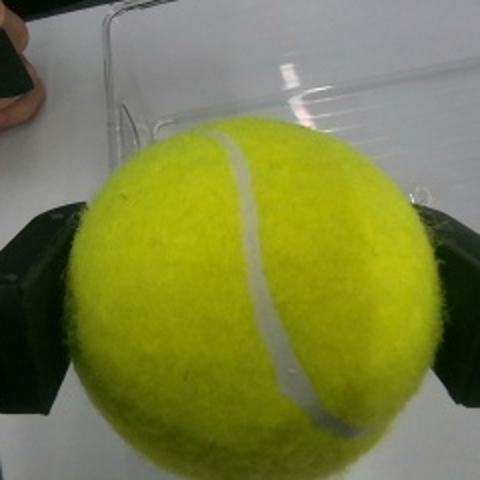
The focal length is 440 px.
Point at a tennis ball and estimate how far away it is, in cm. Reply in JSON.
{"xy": [255, 303], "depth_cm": 6.3}
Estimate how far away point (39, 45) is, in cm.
28.7
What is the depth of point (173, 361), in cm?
6.4
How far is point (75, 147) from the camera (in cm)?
25.5
